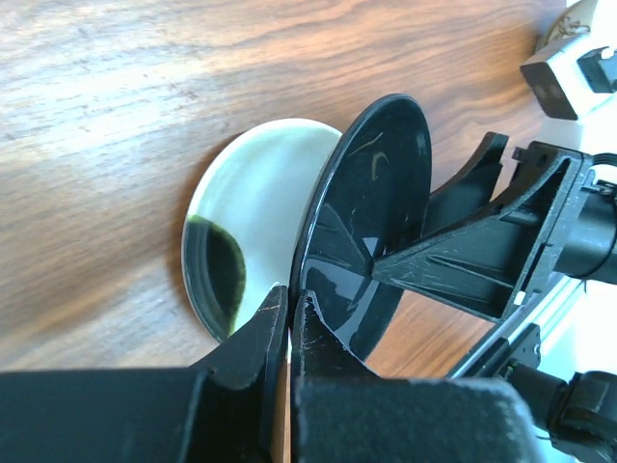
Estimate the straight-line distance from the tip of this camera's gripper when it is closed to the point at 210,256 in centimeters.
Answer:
7.8

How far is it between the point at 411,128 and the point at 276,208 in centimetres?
9.3

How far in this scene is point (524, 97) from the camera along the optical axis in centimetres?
42.8

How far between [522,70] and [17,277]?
29.9cm

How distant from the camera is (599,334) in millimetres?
644

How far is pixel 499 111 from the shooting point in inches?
15.66

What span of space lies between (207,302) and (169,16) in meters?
0.148

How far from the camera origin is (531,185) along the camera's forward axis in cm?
19.0

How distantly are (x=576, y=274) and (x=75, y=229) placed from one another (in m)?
0.283

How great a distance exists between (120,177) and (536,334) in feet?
1.799

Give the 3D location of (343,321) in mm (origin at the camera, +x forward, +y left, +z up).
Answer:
(205, -16, -47)

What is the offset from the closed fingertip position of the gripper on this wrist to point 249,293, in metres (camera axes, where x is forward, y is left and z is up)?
(0.083, 0.032, -0.012)

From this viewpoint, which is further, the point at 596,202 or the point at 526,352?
the point at 526,352

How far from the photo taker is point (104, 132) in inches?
6.91

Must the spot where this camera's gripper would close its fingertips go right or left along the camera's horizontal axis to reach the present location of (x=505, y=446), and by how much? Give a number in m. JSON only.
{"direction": "right", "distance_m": 0.024}

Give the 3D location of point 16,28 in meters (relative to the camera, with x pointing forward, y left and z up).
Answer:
(0.152, 0.121, 0.084)

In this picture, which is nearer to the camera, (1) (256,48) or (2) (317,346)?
(2) (317,346)

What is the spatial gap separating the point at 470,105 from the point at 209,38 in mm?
264

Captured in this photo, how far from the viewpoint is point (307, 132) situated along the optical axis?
0.745ft

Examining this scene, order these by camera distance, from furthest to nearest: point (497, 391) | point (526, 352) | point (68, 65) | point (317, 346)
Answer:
point (526, 352), point (68, 65), point (317, 346), point (497, 391)

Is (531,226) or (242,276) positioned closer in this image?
(531,226)

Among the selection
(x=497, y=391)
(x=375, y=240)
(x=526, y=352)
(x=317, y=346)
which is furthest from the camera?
(x=526, y=352)

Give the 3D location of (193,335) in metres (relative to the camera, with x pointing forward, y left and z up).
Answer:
(0.216, 0.070, -0.058)

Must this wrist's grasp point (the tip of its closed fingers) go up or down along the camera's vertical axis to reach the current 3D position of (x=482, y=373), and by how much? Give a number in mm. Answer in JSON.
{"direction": "down", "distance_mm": 140}

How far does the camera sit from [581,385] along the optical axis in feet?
1.274

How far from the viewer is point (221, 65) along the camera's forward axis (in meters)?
0.206

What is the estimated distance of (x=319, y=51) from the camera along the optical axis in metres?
0.245
